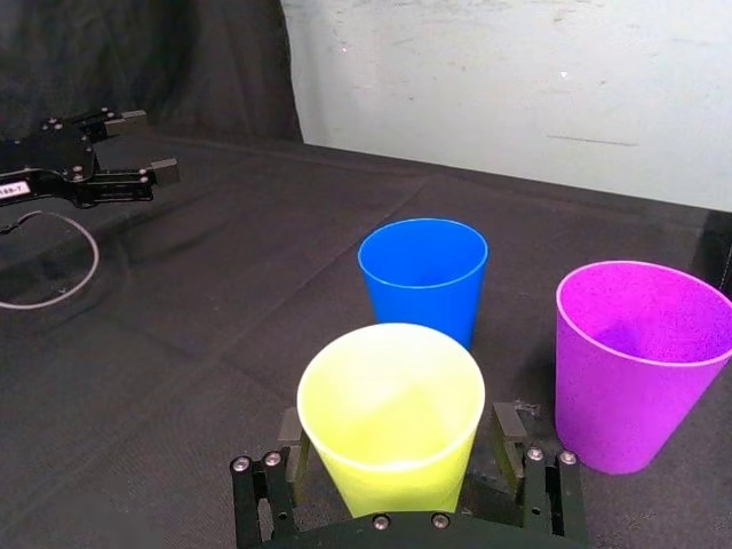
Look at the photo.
**Need depth of the spot at <381, 84> from the camera.
A: 155.4 centimetres
B: 81.9 centimetres**
B

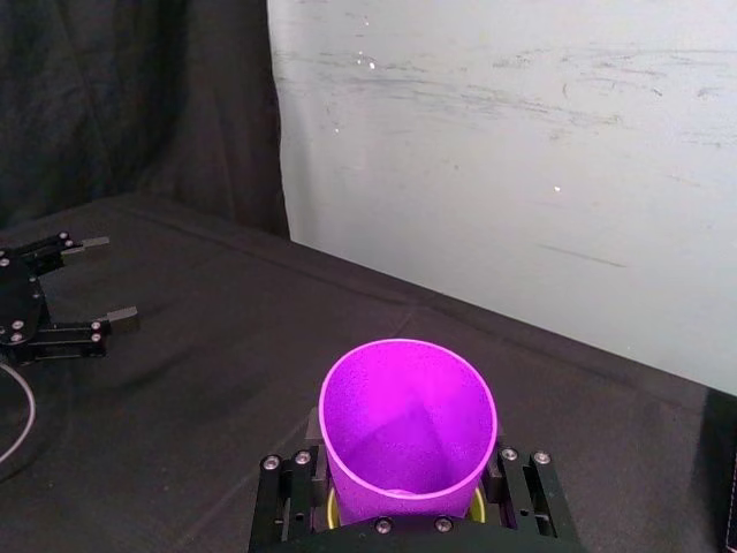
**Need depth of the spot at <523, 227> from the camera.
A: 67.9 centimetres
B: 131.0 centimetres**
A

